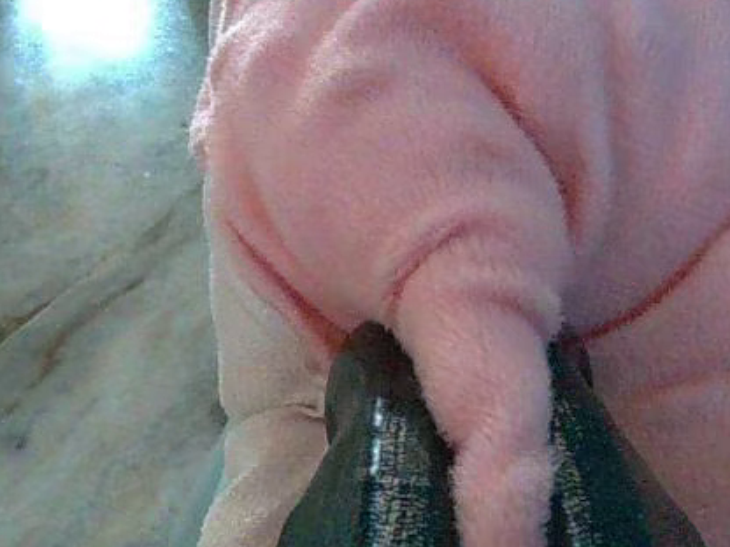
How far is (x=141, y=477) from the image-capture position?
41.2cm

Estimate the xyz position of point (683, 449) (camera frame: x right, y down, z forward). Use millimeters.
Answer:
(42, 24, 91)

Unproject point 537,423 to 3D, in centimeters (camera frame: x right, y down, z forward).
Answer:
(1.5, 1.3, 6.1)

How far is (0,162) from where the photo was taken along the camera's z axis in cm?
56.4

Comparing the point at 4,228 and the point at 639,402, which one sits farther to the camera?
the point at 4,228

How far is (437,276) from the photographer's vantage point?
0.07m

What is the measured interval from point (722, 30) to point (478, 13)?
4.2 centimetres

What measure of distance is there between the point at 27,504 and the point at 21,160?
0.963ft

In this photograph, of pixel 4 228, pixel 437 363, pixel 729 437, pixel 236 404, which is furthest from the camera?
pixel 4 228

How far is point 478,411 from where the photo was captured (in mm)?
61

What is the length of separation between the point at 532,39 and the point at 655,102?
0.02 metres

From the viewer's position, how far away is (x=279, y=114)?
91 millimetres

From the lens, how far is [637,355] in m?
0.10

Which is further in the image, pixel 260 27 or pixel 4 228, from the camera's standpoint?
pixel 4 228

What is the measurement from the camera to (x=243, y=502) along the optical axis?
0.12m

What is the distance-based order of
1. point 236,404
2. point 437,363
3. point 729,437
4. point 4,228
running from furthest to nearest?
point 4,228
point 236,404
point 729,437
point 437,363

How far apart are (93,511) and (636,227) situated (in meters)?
0.38

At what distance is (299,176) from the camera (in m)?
0.09

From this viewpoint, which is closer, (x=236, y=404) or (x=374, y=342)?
(x=374, y=342)

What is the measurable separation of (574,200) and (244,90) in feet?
0.15

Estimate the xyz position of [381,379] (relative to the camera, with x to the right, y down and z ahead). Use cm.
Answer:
(0.2, 1.0, 6.8)

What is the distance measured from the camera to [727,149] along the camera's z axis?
0.10m
